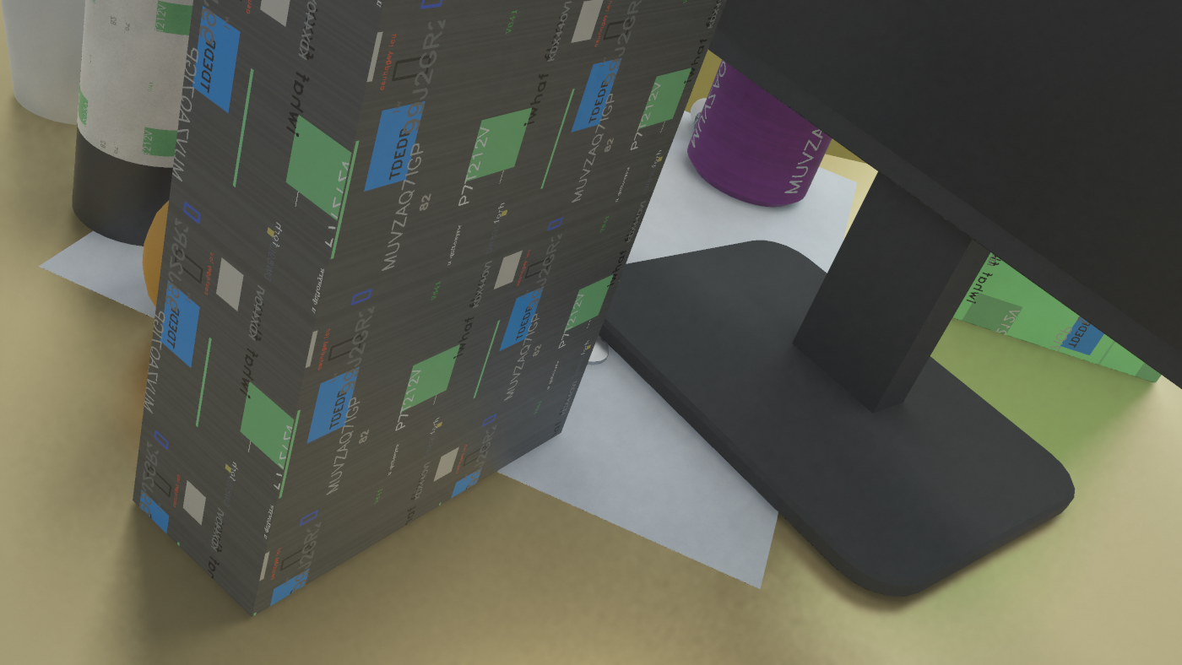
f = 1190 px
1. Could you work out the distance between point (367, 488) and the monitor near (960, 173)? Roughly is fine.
0.28m.
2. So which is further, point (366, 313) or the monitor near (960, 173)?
The monitor near (960, 173).
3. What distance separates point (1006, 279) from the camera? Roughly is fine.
0.67m.
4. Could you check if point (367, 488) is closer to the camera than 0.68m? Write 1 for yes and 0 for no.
1
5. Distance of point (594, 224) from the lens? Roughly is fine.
0.41m.
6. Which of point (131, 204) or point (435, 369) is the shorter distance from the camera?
Point (435, 369).
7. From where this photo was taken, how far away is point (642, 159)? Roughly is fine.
0.41m.
